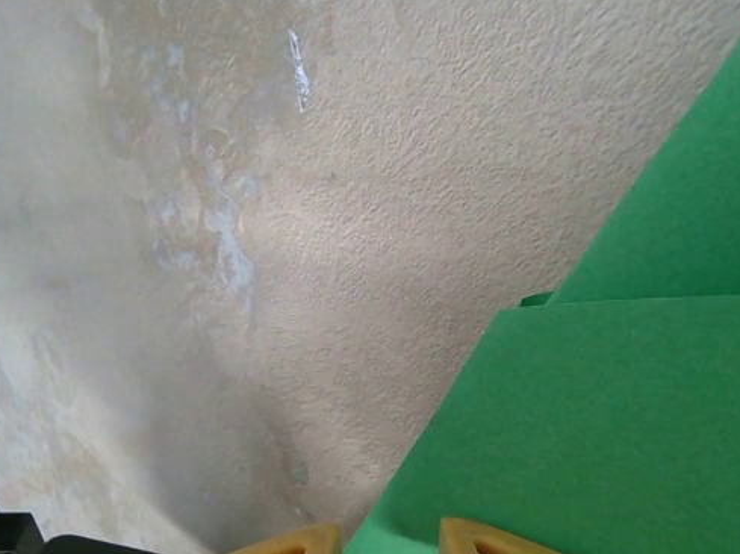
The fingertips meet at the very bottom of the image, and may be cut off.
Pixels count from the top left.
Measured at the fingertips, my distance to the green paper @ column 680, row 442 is 0.048m.
